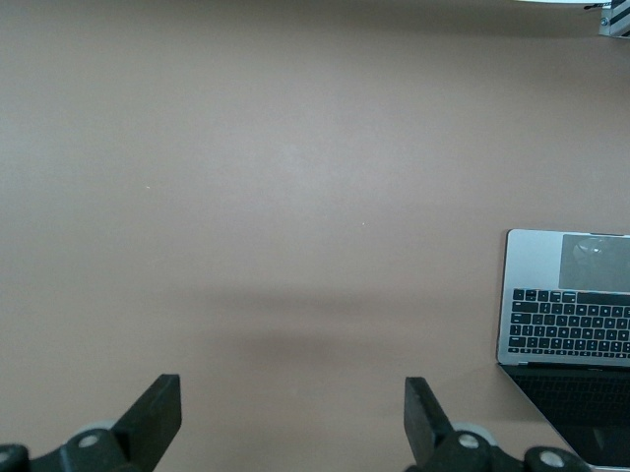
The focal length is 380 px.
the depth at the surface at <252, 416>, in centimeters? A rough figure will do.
Roughly 60 centimeters.

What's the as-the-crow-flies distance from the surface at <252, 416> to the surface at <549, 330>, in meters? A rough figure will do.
Roughly 0.48 meters.

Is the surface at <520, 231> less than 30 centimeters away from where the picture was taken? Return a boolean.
False

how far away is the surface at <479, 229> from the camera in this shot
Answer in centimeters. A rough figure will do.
Roughly 58 centimeters.

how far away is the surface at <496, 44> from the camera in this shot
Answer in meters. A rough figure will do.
Roughly 0.56 meters.

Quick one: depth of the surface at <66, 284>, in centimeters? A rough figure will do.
Roughly 58 centimeters.

